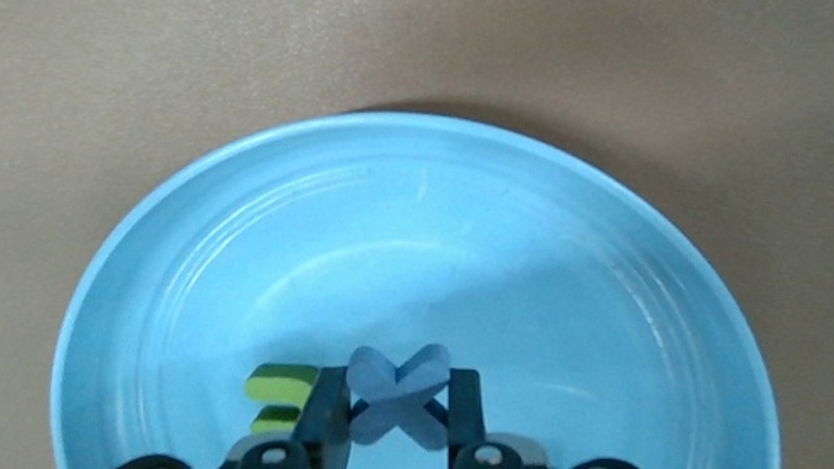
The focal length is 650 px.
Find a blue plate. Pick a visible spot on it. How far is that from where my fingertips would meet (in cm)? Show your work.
Where the fingertips would meet: pixel (396, 430), depth ≈ 16.4 cm
Blue plate: pixel (389, 231), depth ≈ 18.3 cm
Ahead = object depth - fingertip depth = 18.3 - 16.4 = 1.9 cm
Right of the fingertips ≈ -0.3 cm
Down from the fingertips ≈ -4.9 cm
Straight-line distance = √(ahead² + right² + down²) = √(1.9² + (-0.3)² + (-4.9)²) = 5.3 cm
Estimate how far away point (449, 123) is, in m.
0.150
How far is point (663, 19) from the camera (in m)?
0.167
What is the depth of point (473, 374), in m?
0.157
